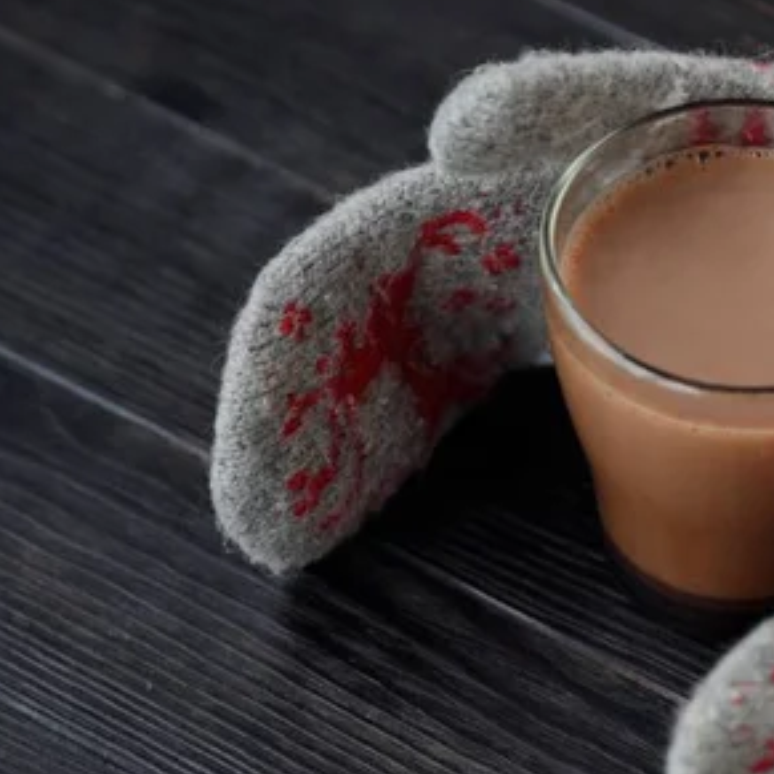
Q1. What is the depth value of the glass mug at (732, 442)? Tell me briefly.
A1. The glass mug at (732, 442) sits about 717 millimetres away.

Q2. For this image, determine the depth of the hot chocolate at (730, 360). Tell me briefly.
A2. It's 729 millimetres away.

